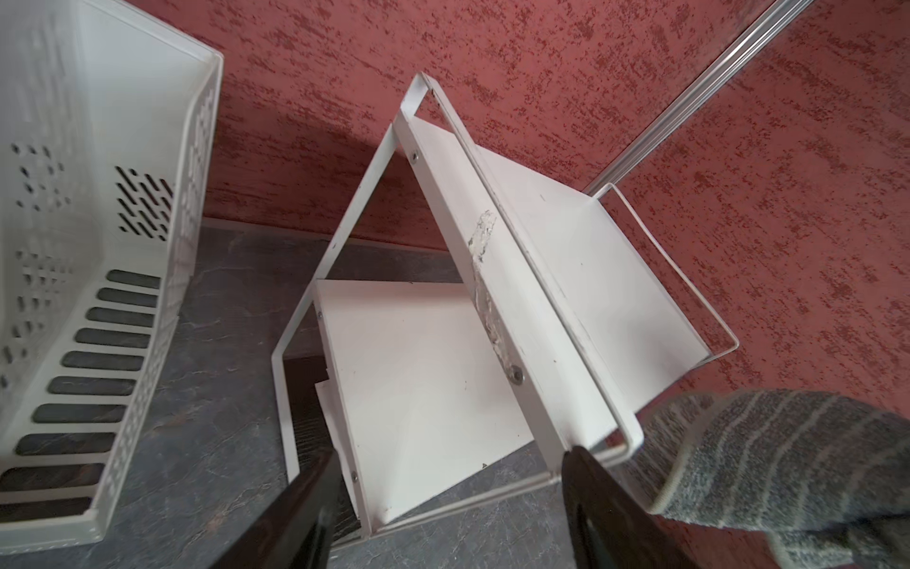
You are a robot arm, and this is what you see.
### The cloth at <778, 444> sideways from the fingers: how far? Report lengths in inches. Count right as positive.
7.0

### If the gripper moves 5 inches in the direction it points, is it still short of the cloth at <778, 444>, or not?
No.

